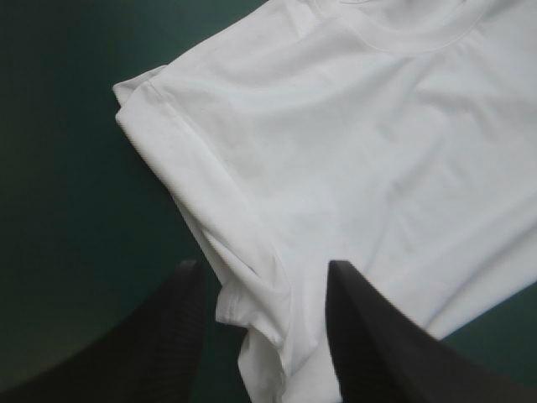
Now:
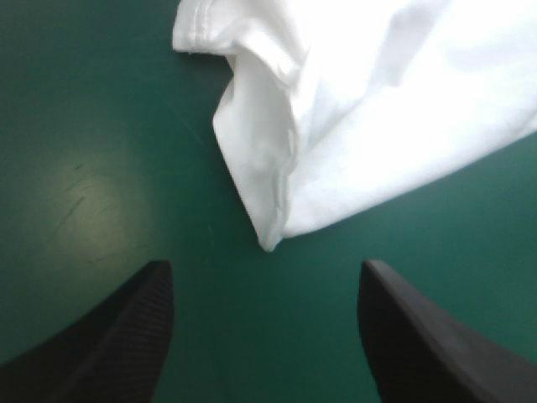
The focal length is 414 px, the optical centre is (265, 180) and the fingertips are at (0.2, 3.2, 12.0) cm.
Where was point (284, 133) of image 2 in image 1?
[277, 370]
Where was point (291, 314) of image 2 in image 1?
out of view
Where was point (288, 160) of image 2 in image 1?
[280, 386]
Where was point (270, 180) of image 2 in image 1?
[271, 396]
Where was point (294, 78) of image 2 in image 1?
[281, 344]
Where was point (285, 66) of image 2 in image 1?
[276, 338]
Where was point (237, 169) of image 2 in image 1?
[252, 389]
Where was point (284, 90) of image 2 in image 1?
[276, 350]
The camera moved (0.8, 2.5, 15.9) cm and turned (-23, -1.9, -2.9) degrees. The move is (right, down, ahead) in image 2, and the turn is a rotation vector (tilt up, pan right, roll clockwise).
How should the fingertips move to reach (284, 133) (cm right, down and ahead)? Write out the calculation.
In image 1: (277, 370)
Lens distortion: small
Without the rotation = (277, 370) rotated by (23, 1.9, 2.9) degrees = (284, 193)
Shift in y = 193 - 133 = 60 px
Pixels from centre = 193 - 180 = 13 px
Depth = (focal length · move down - pixels from centre · move ahead) / shift = (414 · 2.5 - 13 · 15.9) / 60 = (1035 - 206.7) / 60 = 828.3 / 60 = 13.8 cm
Right of the camera = (x - centre x) · depth / focal length = (284 - 265) · 13.8 / 414 = 0.6 cm
Down from the camera = (y - centre y) · depth / focal length = (133 - 180) · 13.8 / 414 = -1.6 cm
Offset = (right, down, depth) - fingertips = (0.6, -1.6, 13.8) - (0.2, 3.2, 12.0) = (0.4, -4.8, 1.8) cm
Would closing now pinch that exact spot? no
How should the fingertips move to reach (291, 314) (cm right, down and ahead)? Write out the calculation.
In image 1: out of view, so can't triangulate
Depth ≈ 19.1 cm
Right of the camera = (x - centre x) · depth / focal length = (291 - 265) · 19.1 / 414 = 1.2 cm
Down from the camera = (y - centre y) · depth / focal length = (314 - 180) · 19.1 / 414 = 6.2 cm
Offset = (right, down, depth) - fingertips = (1.2, 6.2, 19.1) - (0.2, 3.2, 12.0) = (1.0, 3.0, 7.1) cm
Would closing now pinch that exact spot? no
